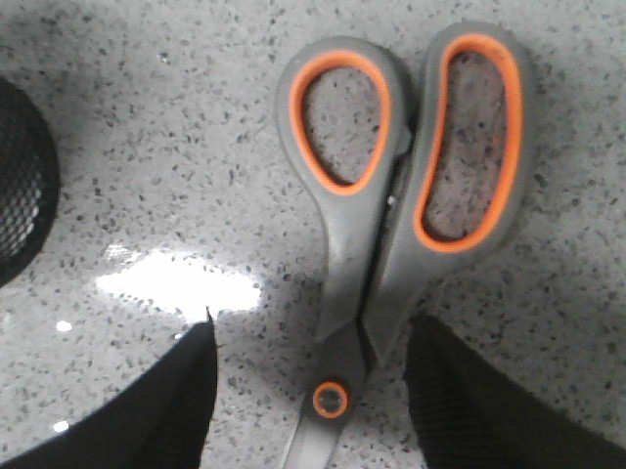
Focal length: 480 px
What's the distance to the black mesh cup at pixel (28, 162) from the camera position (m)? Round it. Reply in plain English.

That's 0.16 m.

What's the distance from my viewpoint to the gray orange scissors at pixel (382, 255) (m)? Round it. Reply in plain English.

0.14 m.

